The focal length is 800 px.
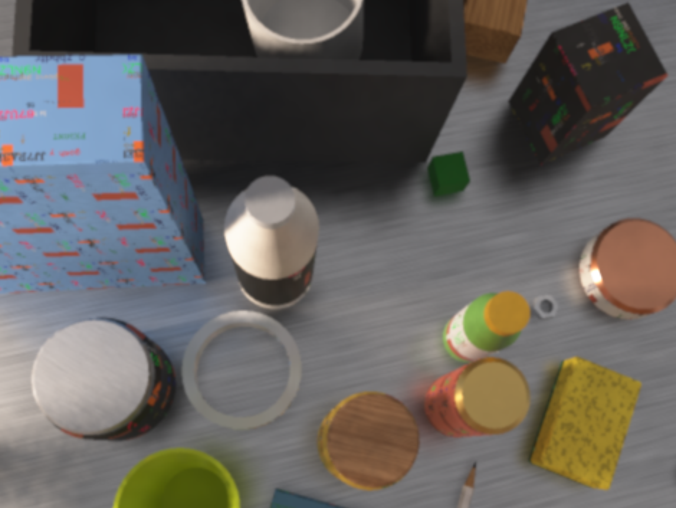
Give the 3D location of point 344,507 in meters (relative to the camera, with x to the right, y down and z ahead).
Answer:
(0.005, 0.206, 0.643)

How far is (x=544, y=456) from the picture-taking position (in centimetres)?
62.7

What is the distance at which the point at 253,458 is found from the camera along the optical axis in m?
0.648

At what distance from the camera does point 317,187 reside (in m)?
0.706

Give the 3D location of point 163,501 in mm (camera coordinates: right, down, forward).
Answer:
(-138, 195, 632)

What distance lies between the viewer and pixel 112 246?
0.546 meters

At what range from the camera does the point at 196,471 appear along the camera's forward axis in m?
0.639

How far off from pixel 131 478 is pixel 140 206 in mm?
194

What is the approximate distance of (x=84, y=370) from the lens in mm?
556

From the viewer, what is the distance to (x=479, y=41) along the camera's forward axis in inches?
28.24

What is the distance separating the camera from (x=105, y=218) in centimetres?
48.2

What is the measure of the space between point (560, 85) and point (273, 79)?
233 mm

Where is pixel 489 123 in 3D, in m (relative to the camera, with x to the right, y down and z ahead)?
(0.139, -0.119, 0.731)

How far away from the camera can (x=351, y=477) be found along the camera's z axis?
1.710ft
